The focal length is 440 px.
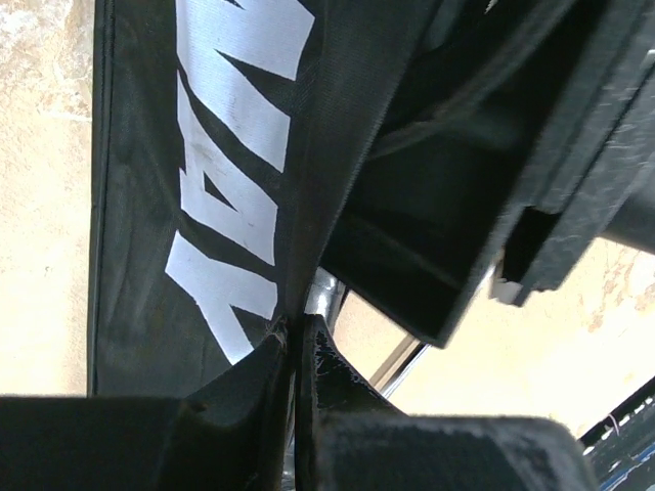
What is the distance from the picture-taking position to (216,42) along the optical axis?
0.532ft

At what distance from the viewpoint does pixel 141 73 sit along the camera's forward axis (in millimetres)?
173

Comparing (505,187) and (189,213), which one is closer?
(505,187)

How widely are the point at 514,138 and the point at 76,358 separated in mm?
220

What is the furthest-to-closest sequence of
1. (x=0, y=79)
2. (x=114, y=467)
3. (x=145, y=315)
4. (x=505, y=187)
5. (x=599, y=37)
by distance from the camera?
(x=145, y=315), (x=0, y=79), (x=505, y=187), (x=599, y=37), (x=114, y=467)

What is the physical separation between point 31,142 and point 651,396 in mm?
470

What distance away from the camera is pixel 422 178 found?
10.8 centimetres

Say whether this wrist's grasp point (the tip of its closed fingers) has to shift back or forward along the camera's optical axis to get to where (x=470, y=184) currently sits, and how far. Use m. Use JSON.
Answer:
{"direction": "back", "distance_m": 0.048}

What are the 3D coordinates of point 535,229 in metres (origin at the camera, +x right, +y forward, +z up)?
(0.052, 0.109, 0.004)

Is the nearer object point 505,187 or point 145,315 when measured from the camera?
point 505,187

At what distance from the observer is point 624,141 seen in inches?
3.31

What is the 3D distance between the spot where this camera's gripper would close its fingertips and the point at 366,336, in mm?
120

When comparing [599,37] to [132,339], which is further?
[132,339]

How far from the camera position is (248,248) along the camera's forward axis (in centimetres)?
19.4

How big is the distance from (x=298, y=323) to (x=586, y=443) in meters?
0.364

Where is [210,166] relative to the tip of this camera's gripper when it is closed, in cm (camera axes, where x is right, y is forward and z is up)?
(-4.1, 3.4, 5.9)

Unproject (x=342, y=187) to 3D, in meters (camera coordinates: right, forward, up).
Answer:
(0.004, 0.116, 0.015)

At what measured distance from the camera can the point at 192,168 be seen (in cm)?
18.4

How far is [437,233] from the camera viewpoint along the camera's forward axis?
111 millimetres

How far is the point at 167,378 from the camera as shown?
0.232 meters

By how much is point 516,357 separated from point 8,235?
0.997 feet

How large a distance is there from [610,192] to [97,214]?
187 mm

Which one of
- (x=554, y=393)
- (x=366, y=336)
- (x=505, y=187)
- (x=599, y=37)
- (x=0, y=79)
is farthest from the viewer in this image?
(x=554, y=393)

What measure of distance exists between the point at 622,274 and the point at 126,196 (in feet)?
1.031

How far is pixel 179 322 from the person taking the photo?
0.220m

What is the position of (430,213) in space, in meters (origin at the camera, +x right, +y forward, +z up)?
(0.026, 0.110, 0.008)

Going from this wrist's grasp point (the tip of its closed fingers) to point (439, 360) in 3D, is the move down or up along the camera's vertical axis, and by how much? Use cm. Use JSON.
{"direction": "down", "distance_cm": 4.8}
